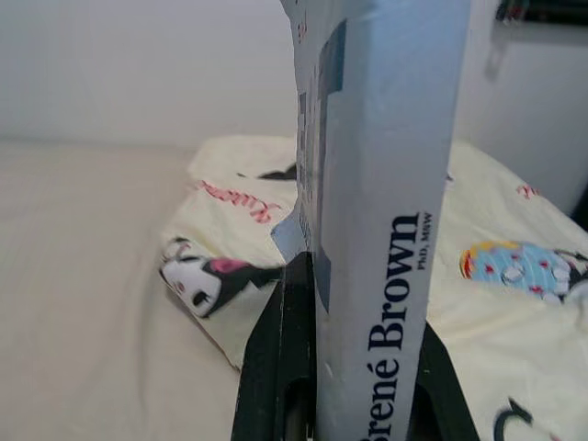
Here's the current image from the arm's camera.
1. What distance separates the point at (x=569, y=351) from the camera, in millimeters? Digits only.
321
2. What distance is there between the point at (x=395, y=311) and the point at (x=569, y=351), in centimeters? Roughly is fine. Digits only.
36
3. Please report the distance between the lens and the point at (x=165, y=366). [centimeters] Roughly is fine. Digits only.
39
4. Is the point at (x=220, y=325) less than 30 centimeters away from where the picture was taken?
No.
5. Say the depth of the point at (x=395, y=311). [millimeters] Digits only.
57
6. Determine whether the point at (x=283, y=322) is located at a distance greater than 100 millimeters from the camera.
No.
